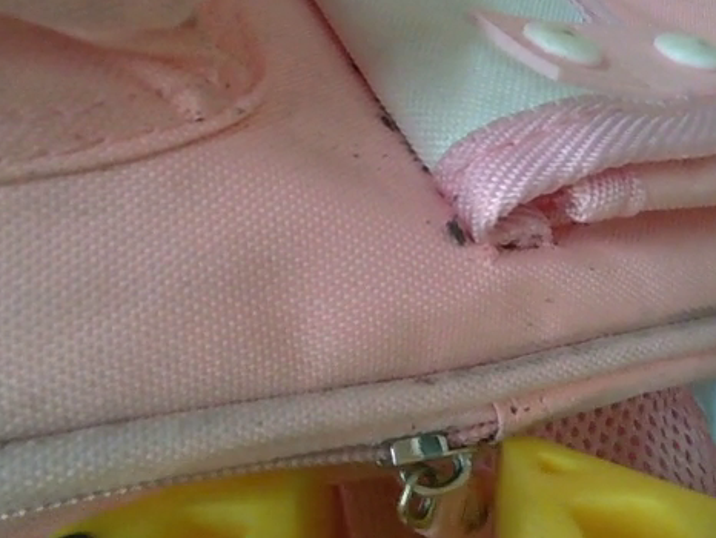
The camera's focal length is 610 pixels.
Input: How far does the spot at 355,265 lie from the point of view of this shot in mm?
Output: It's about 70 mm away.
Input: The spot at 23,131 is how far from the camera in mm?
Output: Roughly 65 mm from the viewpoint.
Input: Camera-to-spot at 481,431 range in mm?
Output: 76 mm.
Input: Measure the straight-line distance from the spot at 480,86 to the spot at 615,346. I need it in mm.
Output: ~42 mm
Input: So how far away from us is the spot at 397,149 in this picture in mm?
Output: That's 81 mm.
